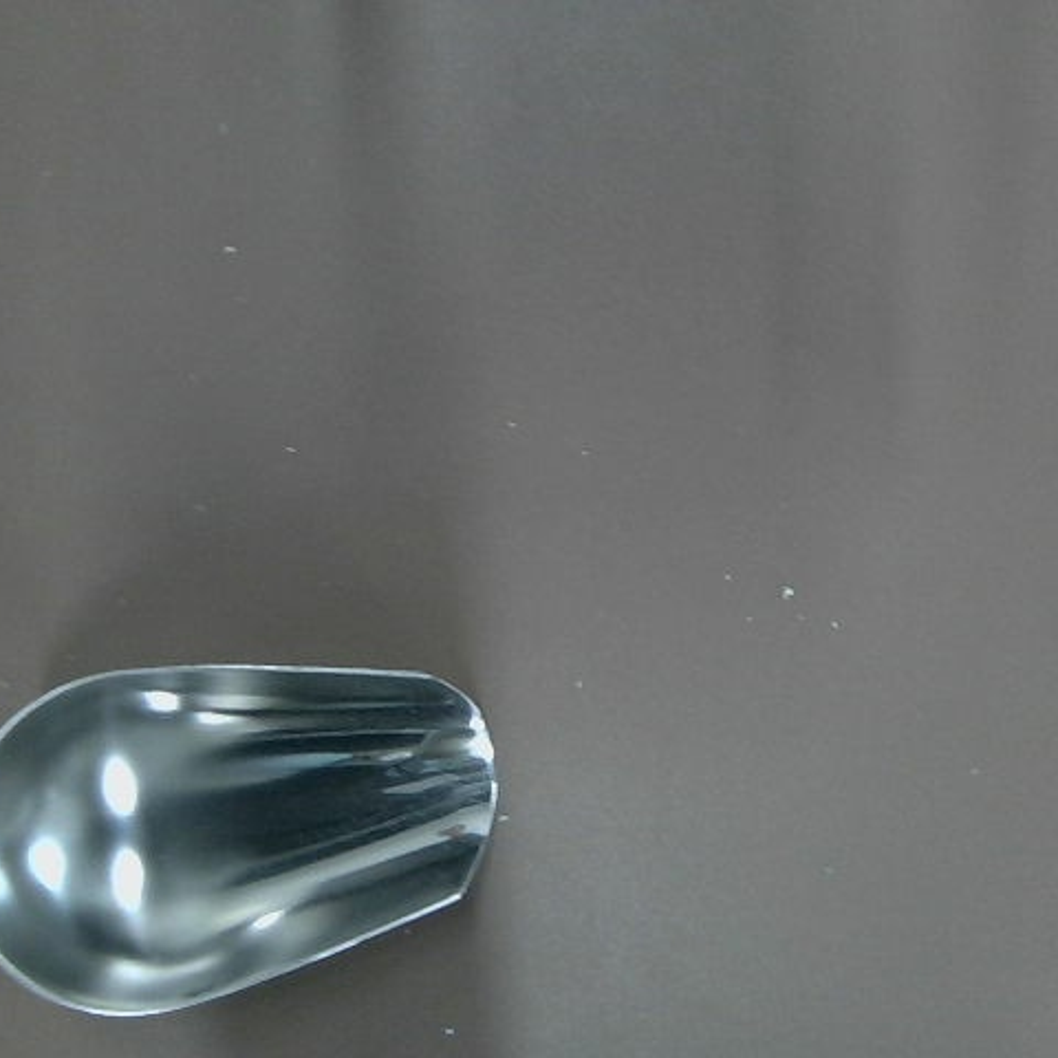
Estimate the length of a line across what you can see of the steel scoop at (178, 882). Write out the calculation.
True size ≈ 9.9 cm
Opposite edges: (168, 667), (185, 1006)
Apparent size = √((185 − 168)² + (1006 − 667)²) = 339 px
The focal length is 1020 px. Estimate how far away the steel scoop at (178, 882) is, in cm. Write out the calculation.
Depth = focal length × true size / apparent size = 1020 × 9.9 / 339 = 29.8 cm
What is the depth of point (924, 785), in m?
0.32
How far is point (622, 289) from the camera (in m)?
0.31
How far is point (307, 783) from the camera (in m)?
0.31
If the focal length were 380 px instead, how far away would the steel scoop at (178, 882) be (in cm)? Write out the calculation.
Depth = focal length × true size / apparent size = 380 × 9.9 / 339 = 11.1 cm
